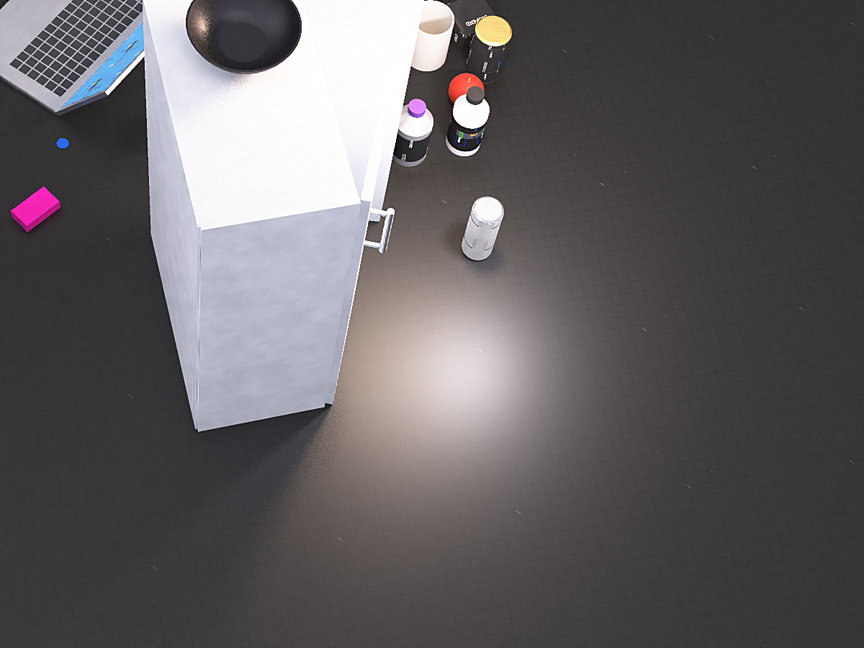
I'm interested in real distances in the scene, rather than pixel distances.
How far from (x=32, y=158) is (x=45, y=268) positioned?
0.708ft

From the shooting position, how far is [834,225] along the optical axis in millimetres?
3038

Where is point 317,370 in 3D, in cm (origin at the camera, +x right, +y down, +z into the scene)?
(-17.6, 7.2, 261.3)

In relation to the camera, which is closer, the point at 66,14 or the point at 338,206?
the point at 338,206

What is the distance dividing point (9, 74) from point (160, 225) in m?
0.519

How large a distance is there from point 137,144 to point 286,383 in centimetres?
57.8

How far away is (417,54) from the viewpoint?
3.036 metres

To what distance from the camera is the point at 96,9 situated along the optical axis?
9.929 ft

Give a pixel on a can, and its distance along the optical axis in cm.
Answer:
(482,227), 280.8 cm

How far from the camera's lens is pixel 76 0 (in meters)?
3.030

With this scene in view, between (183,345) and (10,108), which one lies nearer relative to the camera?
(183,345)

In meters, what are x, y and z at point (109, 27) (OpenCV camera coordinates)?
(-0.575, -0.527, 3.013)

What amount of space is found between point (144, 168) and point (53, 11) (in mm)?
357

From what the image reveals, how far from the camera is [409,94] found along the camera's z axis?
3.047 metres

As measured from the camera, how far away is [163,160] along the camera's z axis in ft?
7.912

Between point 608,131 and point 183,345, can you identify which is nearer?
point 183,345

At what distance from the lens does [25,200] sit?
2825 mm

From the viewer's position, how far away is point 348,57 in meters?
2.495
